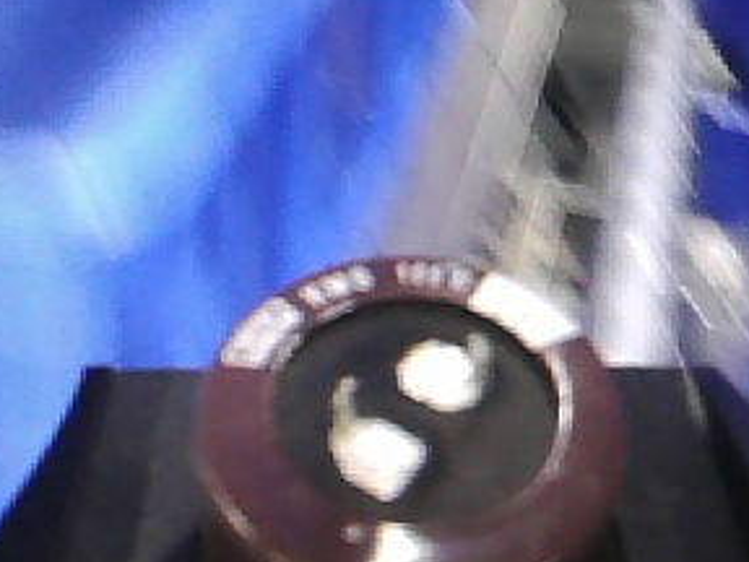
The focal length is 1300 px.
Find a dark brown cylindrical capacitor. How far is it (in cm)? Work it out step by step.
Position in the image: (412, 428)
Opposite edges: (209, 517), (607, 517)
Span in the image = 607 - 209 = 398 px
Physical span ≈ 2.6 cm
Distance = focal length * physical span / span in the image = 1300 * 2.6 / 398 = 8.5 cm
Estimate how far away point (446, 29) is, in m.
0.584
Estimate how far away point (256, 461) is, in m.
0.085
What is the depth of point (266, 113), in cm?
31.5
